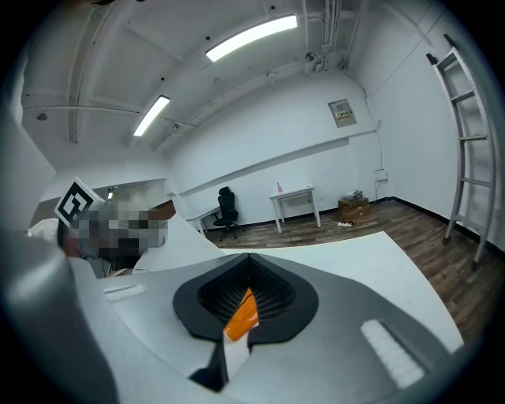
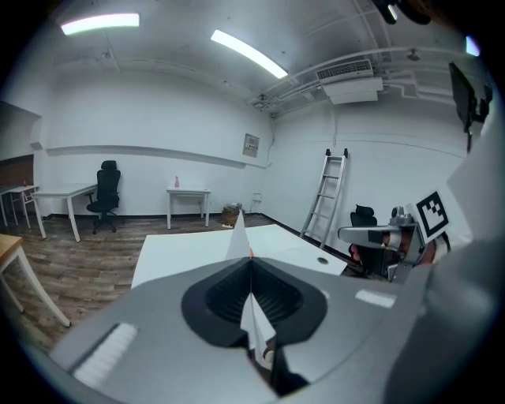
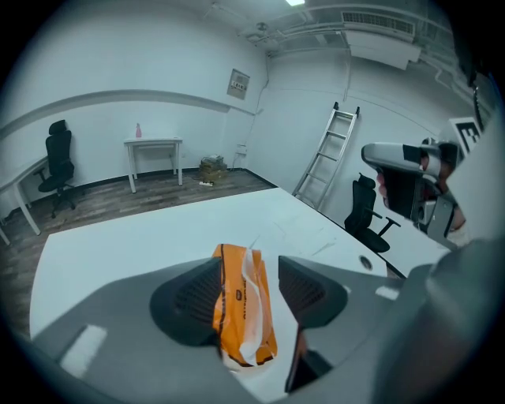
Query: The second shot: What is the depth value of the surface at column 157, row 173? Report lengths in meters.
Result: 1.76m.
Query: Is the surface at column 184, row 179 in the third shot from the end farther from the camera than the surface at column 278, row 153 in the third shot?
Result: Yes.
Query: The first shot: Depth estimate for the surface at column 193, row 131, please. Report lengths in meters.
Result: 2.54m.
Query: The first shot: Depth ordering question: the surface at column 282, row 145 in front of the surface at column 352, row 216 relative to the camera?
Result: No.
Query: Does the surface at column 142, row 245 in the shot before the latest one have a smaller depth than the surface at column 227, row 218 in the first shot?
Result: Yes.
